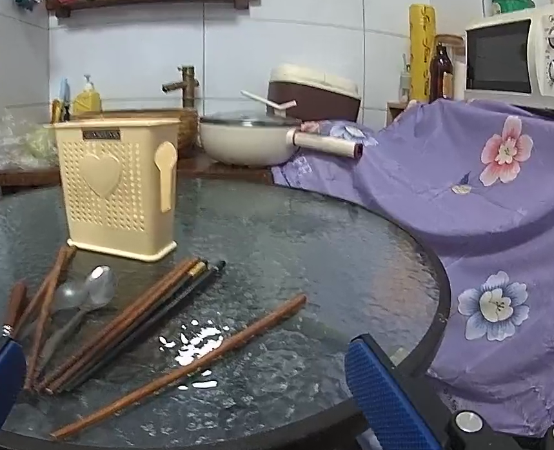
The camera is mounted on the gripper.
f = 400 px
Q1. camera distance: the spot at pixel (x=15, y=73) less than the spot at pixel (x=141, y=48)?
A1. Yep.

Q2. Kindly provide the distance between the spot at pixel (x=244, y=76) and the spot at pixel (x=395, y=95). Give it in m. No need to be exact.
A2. 0.6

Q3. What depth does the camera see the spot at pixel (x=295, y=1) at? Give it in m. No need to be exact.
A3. 1.3

